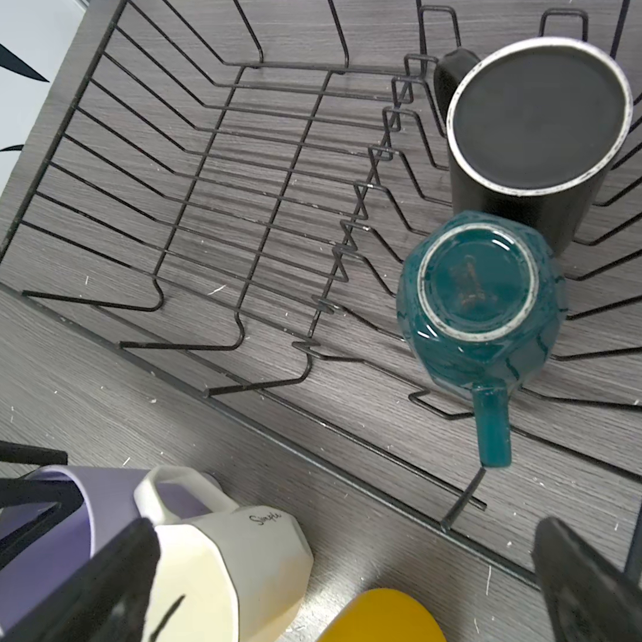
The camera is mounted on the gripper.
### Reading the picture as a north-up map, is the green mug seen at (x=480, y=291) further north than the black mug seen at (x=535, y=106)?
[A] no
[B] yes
[A] no

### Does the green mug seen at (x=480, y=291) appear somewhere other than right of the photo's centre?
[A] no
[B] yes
[A] no

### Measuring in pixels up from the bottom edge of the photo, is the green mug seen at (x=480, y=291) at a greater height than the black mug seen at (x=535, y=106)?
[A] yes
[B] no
[B] no

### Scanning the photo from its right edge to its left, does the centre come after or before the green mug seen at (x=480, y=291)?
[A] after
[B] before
[A] after

